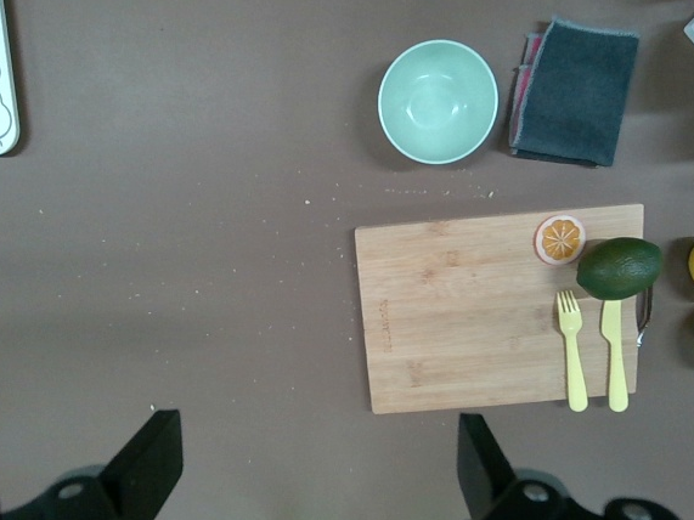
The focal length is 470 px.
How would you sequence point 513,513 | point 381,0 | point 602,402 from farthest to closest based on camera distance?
1. point 602,402
2. point 381,0
3. point 513,513

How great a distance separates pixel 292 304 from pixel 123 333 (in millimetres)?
218

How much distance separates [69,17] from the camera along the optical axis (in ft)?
1.677

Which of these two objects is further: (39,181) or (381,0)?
(39,181)

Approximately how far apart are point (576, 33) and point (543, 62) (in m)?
0.043

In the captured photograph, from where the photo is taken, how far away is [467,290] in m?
0.547

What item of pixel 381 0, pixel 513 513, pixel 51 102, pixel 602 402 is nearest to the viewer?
pixel 513 513

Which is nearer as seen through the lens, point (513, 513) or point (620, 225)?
point (513, 513)

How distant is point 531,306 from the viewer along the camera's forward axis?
0.548 metres

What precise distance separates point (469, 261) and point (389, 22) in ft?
0.910

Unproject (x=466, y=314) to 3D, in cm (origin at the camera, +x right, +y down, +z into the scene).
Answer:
(14.1, 6.4, 55.4)

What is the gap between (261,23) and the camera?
50.4 centimetres

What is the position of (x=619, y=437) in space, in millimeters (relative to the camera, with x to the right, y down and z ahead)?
(351, 230, 598)

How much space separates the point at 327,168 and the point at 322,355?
0.230 metres

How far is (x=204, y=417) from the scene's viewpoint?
0.617 meters

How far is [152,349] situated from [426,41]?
490 millimetres

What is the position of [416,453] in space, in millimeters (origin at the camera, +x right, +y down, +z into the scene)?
(91, 254, 617)

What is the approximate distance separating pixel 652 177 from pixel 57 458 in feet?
2.719

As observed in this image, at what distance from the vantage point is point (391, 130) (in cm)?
48.6

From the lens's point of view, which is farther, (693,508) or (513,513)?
(693,508)

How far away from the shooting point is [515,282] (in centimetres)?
54.2

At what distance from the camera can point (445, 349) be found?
22.26 inches

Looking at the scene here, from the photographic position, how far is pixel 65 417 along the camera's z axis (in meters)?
0.624
